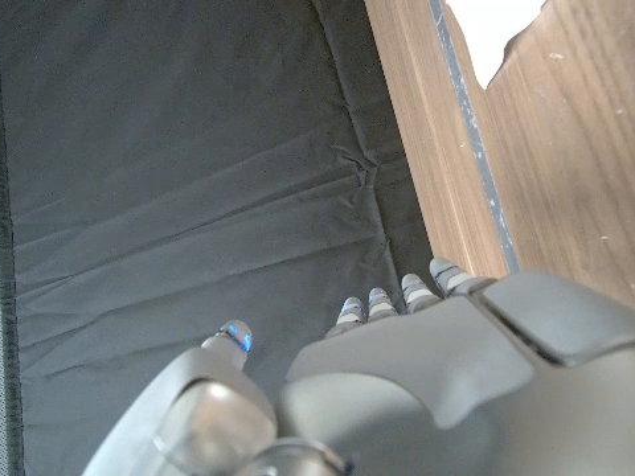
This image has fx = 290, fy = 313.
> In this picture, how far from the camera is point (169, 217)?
Looks like 58.2 cm.
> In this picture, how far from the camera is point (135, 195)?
Looks like 60.7 cm.
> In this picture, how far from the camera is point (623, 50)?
Looks like 10.3 cm.
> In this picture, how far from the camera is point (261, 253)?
Looks like 53.2 cm.
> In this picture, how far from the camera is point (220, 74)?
Looks like 60.8 cm.
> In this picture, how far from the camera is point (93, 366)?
Looks like 56.9 cm.
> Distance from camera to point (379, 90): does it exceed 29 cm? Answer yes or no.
Yes.
